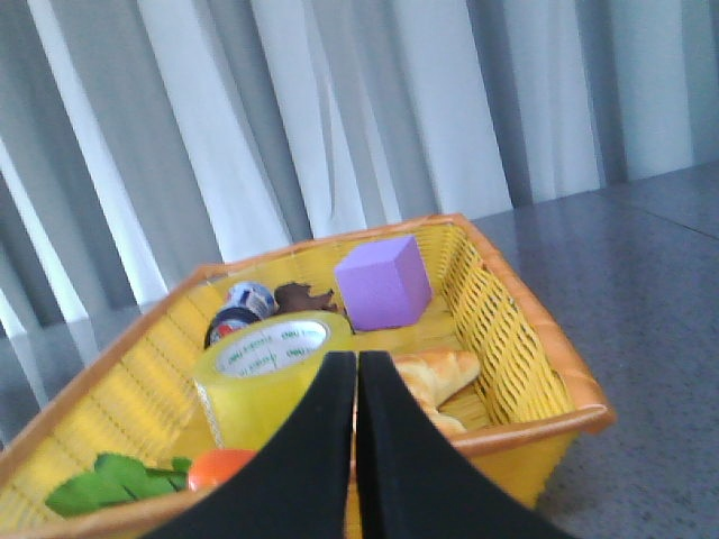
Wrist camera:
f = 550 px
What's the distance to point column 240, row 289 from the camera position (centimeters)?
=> 51.7
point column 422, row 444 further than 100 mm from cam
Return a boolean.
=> False
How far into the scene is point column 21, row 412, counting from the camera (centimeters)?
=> 54.2
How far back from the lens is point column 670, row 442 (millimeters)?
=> 285
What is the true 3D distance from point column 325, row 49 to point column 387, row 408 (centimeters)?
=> 67.3
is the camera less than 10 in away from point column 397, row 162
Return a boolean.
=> False
